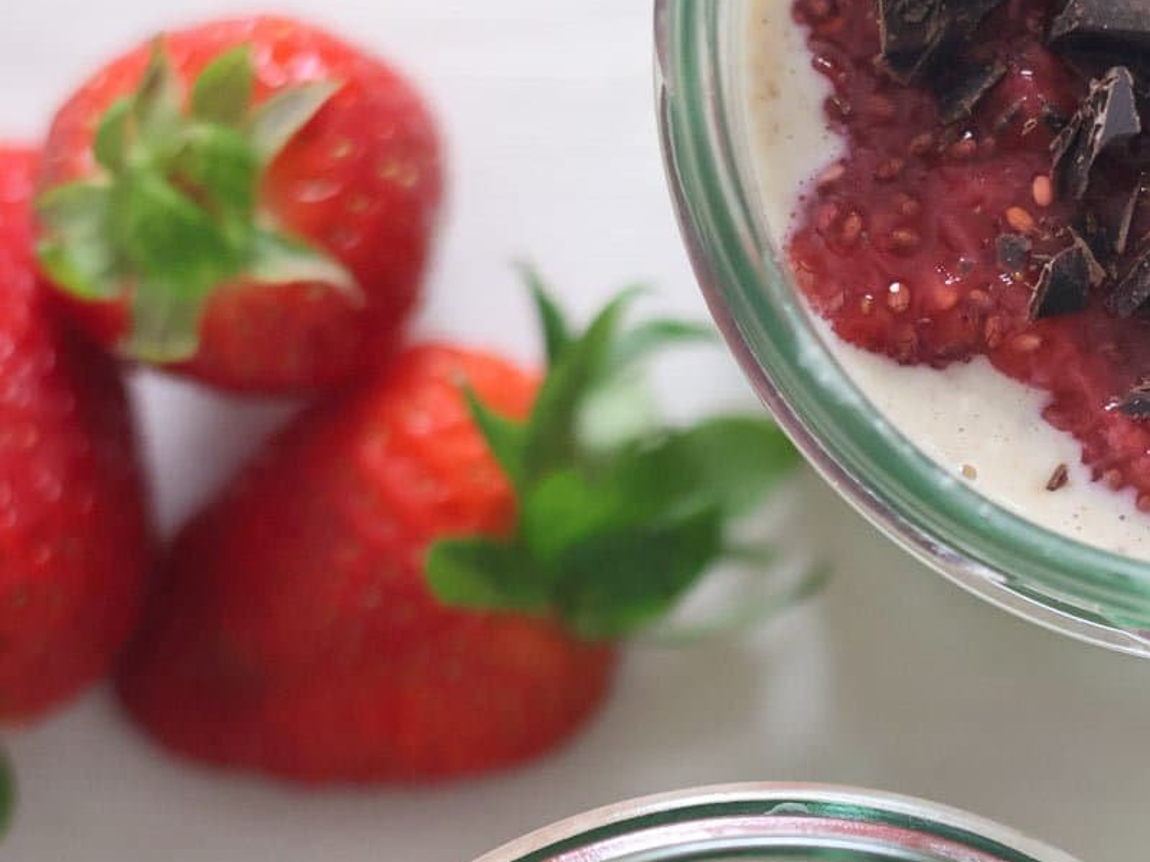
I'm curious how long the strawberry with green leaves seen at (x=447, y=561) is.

Approximately 5.5 cm

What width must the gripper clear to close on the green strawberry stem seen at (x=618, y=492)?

Approximately 2.9 cm

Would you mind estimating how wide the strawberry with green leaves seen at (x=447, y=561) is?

Approximately 3.3 cm

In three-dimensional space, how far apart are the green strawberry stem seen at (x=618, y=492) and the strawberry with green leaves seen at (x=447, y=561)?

Approximately 1.6 cm

